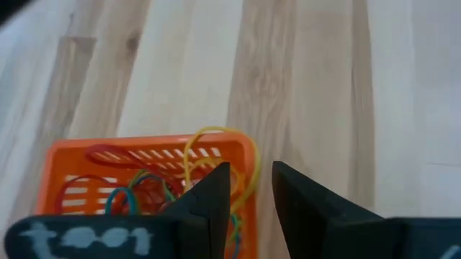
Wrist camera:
Going 0.99 cm along the direction the fingers point: short of the orange bin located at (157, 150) still? (Y/N)
Y
Determine the left-right offset of the orange bin from the fingertips. Give it in centimeters. Use signs: + is right.
-5.1
